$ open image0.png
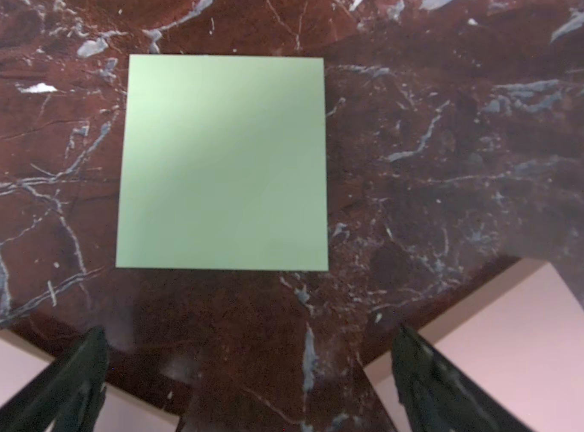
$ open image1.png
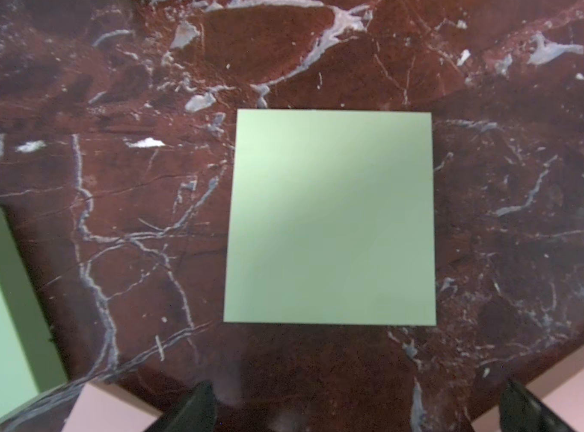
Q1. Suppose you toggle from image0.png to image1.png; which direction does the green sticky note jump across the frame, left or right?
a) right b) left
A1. a

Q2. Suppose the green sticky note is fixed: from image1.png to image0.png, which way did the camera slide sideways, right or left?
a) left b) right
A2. b

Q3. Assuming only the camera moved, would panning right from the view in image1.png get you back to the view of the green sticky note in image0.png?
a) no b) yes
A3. b

